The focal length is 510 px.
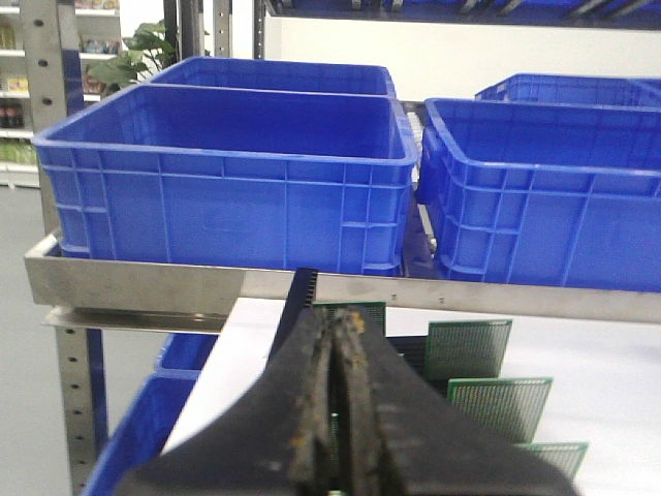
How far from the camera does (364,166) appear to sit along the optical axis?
0.54m

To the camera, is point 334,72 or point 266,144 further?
point 334,72

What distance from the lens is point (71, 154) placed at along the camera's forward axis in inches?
21.23

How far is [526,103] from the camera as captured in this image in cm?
79.1

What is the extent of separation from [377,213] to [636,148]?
502 millimetres

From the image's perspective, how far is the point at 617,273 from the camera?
587 mm

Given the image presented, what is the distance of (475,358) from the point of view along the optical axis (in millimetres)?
397

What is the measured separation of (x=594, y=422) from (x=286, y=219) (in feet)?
1.16

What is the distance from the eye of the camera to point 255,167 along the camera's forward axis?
54.5 cm

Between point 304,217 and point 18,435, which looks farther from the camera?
point 18,435

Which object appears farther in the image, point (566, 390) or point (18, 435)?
point (18, 435)

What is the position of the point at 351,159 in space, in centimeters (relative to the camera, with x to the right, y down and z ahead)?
(2.2, -7.2, 54.1)

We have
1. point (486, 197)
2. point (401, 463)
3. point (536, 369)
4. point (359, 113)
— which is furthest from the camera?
point (359, 113)

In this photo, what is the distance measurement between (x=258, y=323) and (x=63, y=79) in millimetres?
409

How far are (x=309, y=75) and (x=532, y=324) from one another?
2.250 ft

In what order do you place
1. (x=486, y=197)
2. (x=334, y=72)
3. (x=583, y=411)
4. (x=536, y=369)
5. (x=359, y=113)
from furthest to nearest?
(x=334, y=72) → (x=359, y=113) → (x=486, y=197) → (x=536, y=369) → (x=583, y=411)

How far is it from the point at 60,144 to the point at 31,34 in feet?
0.67

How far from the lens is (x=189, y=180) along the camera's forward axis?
1.816 ft

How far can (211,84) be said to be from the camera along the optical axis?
1.05m

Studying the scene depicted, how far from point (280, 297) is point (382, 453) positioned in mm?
549

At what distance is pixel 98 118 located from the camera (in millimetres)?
667

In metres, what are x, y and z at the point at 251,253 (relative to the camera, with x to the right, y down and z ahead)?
(-0.093, 0.031, 0.596)

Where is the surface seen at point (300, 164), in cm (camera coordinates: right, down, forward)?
(-3.3, -6.7, 54.2)
